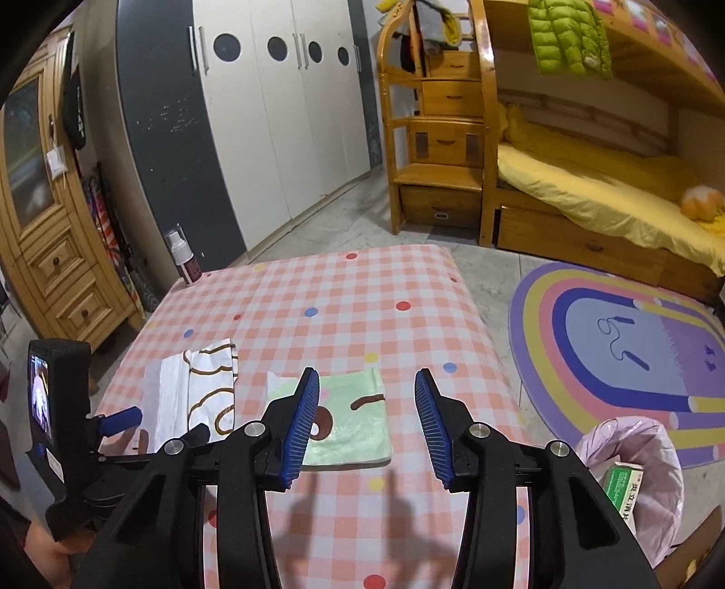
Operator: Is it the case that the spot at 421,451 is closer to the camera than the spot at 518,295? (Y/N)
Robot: Y.
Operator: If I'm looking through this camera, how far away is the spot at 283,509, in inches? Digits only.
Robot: 5.6
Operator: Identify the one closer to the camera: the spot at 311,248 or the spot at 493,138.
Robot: spot at 493,138
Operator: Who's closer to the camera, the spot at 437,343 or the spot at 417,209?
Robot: spot at 437,343
